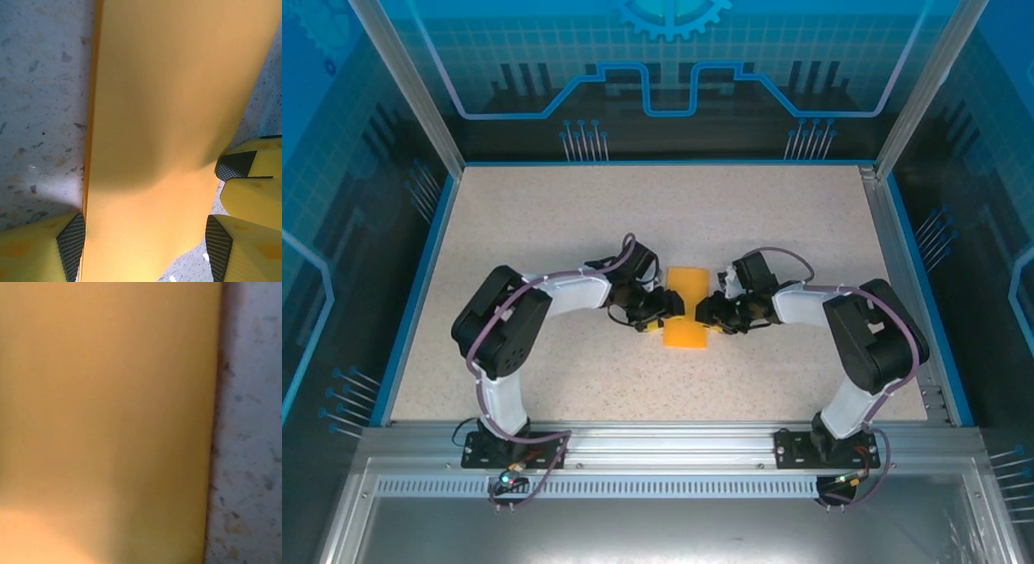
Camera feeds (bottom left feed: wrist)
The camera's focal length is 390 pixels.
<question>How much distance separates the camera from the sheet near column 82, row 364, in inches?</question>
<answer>Around 3.5 inches</answer>
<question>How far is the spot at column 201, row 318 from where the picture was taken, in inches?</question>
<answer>Around 2.8 inches</answer>
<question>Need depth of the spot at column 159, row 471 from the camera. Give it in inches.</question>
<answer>Around 3.3 inches</answer>
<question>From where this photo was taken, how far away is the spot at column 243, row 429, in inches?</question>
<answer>Around 2.8 inches</answer>
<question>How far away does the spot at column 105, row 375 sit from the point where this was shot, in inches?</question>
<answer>Around 3.4 inches</answer>
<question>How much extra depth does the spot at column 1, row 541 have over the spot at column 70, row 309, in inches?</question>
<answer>Around 1.8 inches</answer>
